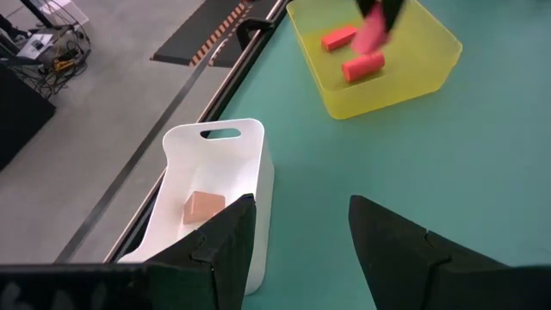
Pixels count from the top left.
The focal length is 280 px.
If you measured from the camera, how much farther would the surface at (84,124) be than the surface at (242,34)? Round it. ~148 centimeters.
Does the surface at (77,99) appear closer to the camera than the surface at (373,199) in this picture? No.
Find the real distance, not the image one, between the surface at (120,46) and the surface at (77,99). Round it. ~67 centimeters.
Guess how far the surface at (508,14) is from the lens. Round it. ~44 centimeters.
